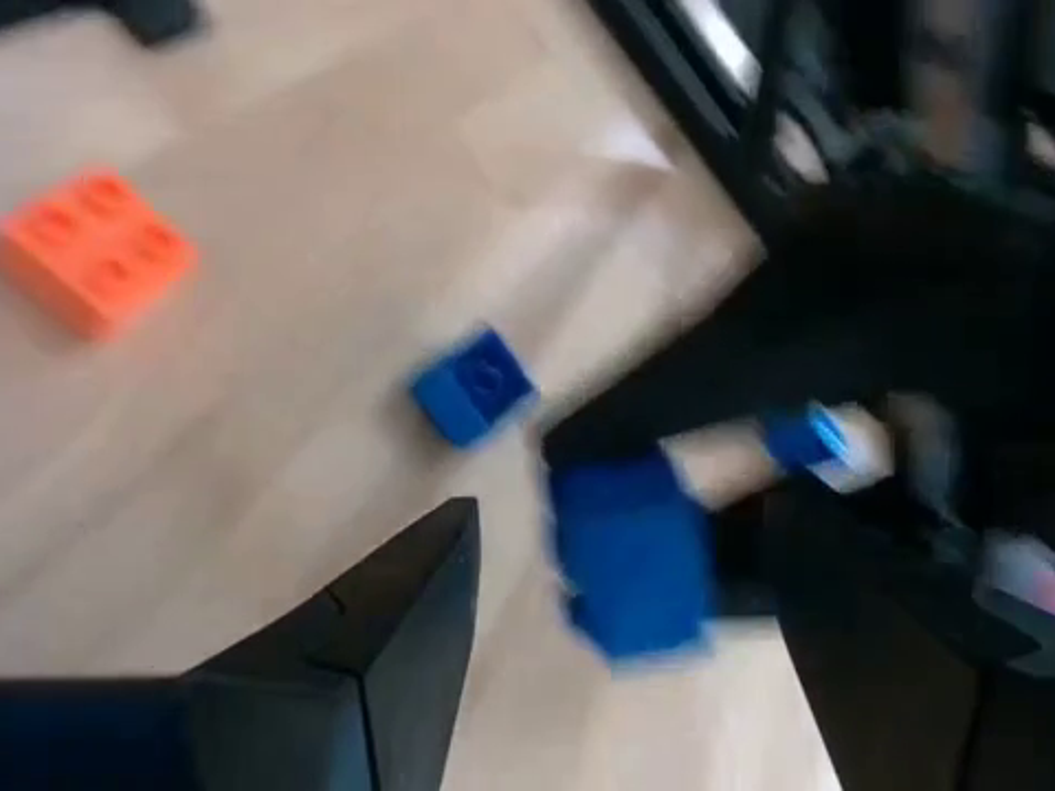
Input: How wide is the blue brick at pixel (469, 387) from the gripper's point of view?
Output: Approx. 3.7 cm.
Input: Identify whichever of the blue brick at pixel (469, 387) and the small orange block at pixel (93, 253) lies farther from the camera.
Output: The blue brick.
